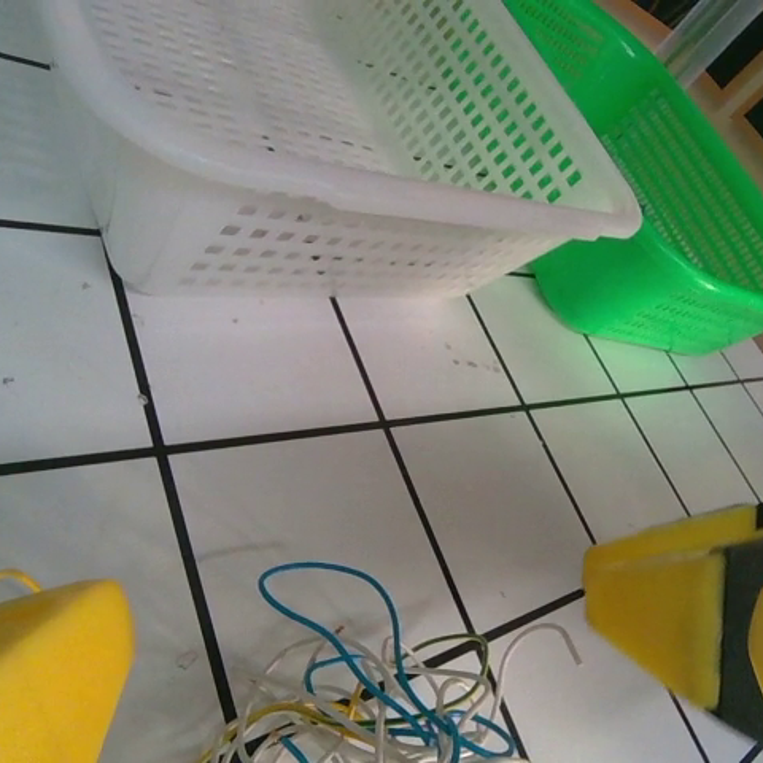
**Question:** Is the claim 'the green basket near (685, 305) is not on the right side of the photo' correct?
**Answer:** No.

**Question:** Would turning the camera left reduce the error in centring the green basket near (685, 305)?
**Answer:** No.

